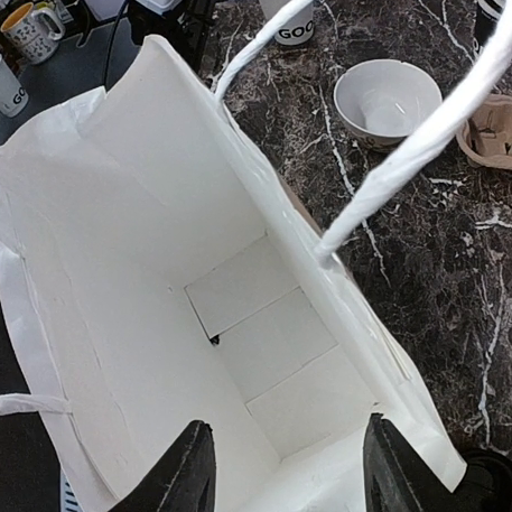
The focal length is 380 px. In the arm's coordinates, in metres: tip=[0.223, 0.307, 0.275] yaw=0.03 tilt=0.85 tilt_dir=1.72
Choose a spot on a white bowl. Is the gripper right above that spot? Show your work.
White bowl: at (384, 98)
Going straight down, the gripper lands at: (329, 407)
Offset right in the image ≈ 0.081 m
Offset up in the image ≈ 0.331 m
Image right, in the arm's axes = (cos(yaw), sin(yaw)) = (cos(0.03), sin(0.03)) = (1.000, 0.030)
Image up, in the arm's axes = (-sin(yaw), cos(yaw)) = (-0.030, 1.000)
Move = offset right * image right + offset up * image up = 0.081 * (1.000, 0.030) + 0.331 * (-0.030, 1.000) = (0.071, 0.333) m
New position = tip + move = (0.223, 0.307) + (0.071, 0.333) = (0.294, 0.640) m
Length of the move = sqrt(0.071^2 + 0.333^2) = 0.340 m
Lined up (within 0.02 m)? 0.340 >= 0.02, so no
